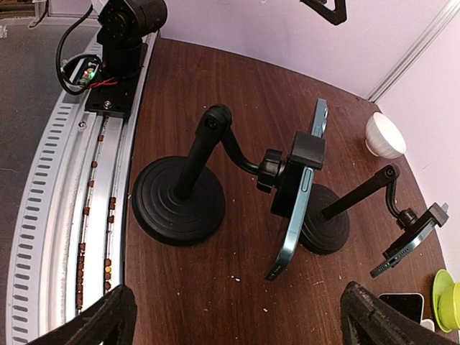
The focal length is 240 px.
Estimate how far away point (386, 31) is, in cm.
52.7
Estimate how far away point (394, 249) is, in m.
0.204
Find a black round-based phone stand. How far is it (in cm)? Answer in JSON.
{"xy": [176, 222], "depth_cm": 25.7}
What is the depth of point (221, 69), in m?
0.463
